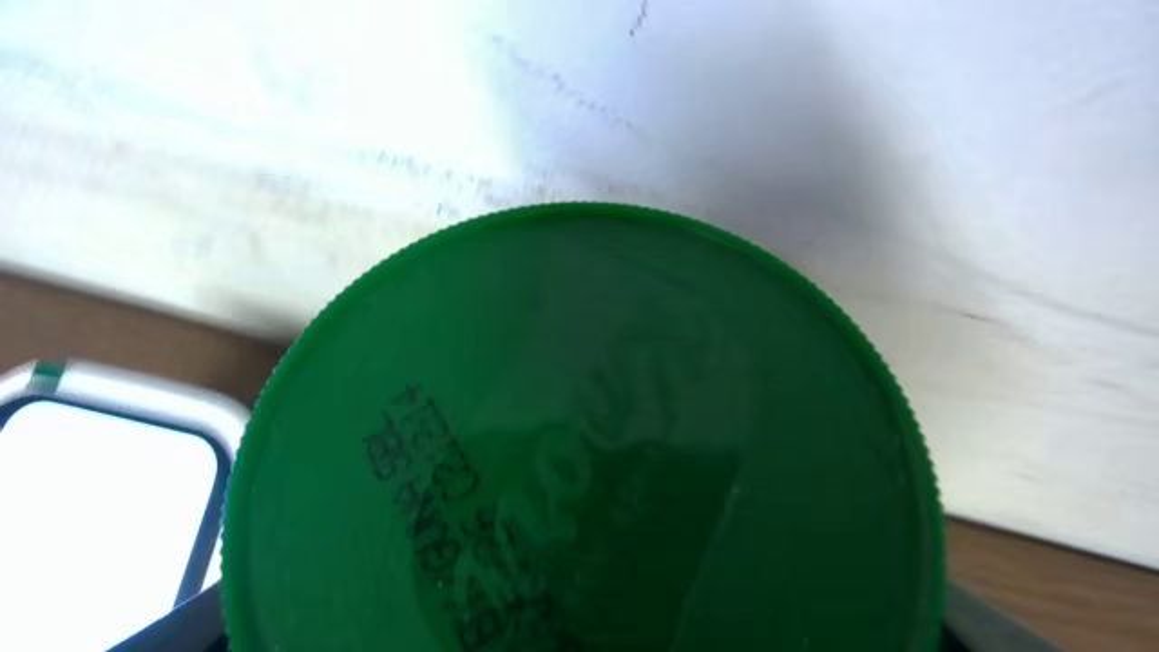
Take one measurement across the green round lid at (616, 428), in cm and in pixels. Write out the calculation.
True size ~ 7.3 cm
Opposite edges: (249, 428), (917, 428)
Apparent size = 917 - 249 = 668 px
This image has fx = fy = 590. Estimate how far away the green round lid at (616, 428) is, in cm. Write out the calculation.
Distance from the camera = focal length * true size / apparent size = 590 * 7.3 / 668 = 6.4 cm
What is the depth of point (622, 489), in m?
0.067
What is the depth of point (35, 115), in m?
0.175
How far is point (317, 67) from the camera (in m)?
0.132
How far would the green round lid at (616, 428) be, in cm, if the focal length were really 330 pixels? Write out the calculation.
Distance from the camera = focal length * true size / apparent size = 330 * 7.3 / 668 = 3.6 cm
